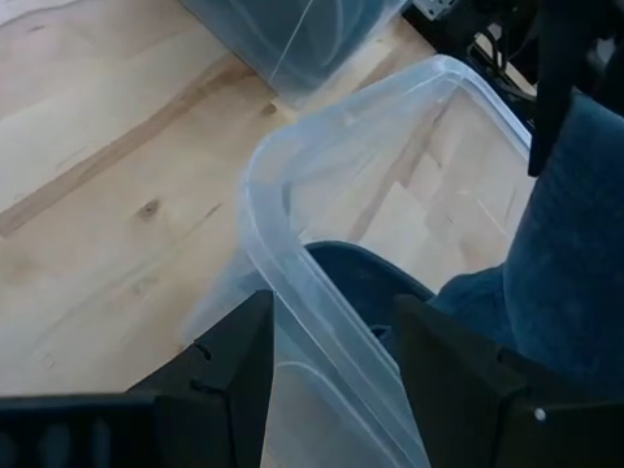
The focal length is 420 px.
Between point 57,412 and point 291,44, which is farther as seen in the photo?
point 291,44

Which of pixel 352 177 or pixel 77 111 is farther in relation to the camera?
pixel 352 177

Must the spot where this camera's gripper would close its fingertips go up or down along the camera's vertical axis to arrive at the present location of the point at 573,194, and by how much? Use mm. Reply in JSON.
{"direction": "up", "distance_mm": 33}

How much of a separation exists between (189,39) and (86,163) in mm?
153

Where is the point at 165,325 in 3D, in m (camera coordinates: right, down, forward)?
(-0.083, 0.052, 0.234)

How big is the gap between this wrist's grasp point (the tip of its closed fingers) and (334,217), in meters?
0.238

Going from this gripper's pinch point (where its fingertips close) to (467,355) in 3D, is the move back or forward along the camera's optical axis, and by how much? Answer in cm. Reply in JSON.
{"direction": "back", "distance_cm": 3.7}

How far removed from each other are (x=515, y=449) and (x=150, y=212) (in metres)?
0.241

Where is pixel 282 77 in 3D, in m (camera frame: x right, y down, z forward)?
(-0.025, -0.133, 0.358)

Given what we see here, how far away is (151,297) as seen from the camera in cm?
23.6

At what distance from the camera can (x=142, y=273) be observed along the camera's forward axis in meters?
0.239

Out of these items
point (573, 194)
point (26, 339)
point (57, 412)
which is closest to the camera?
point (57, 412)

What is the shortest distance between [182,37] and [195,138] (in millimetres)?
100

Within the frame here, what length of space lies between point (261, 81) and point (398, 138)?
160mm

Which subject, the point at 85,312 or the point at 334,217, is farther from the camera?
the point at 334,217

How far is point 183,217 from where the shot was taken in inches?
10.60

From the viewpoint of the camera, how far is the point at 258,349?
0.078 metres

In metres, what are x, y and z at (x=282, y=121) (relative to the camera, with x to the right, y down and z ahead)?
(-0.025, -0.096, 0.361)

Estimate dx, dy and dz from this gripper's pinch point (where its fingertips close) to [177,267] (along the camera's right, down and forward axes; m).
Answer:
(-0.089, 0.000, 0.143)

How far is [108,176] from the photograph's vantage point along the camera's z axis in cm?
25.2

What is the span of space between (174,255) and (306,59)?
0.191 meters

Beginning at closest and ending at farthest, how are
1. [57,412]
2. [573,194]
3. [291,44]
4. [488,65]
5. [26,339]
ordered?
1. [57,412]
2. [573,194]
3. [26,339]
4. [291,44]
5. [488,65]

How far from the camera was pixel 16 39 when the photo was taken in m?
0.258

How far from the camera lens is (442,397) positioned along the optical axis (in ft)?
0.261

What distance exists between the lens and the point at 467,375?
70mm

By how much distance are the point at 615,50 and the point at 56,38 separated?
30.9 cm

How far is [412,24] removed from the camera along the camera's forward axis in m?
0.575
